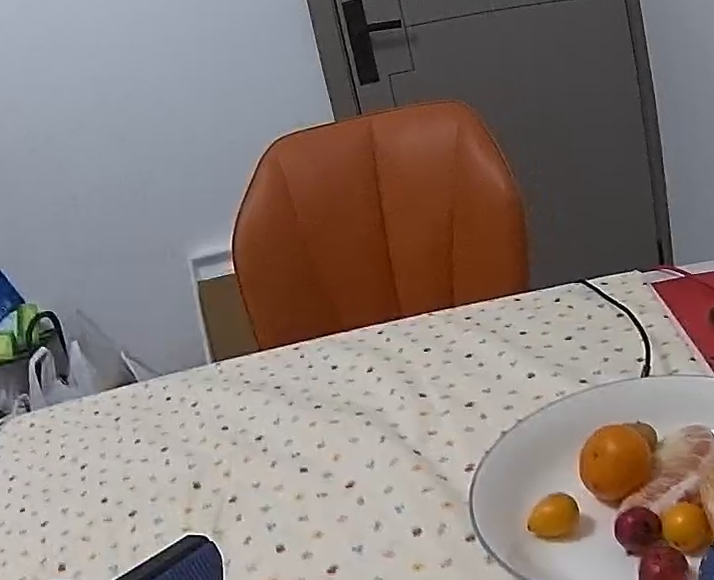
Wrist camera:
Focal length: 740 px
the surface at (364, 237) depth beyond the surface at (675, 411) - 2.7 ft
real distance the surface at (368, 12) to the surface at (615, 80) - 2.4 ft
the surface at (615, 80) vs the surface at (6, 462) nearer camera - the surface at (6, 462)
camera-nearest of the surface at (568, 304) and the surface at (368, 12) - the surface at (568, 304)
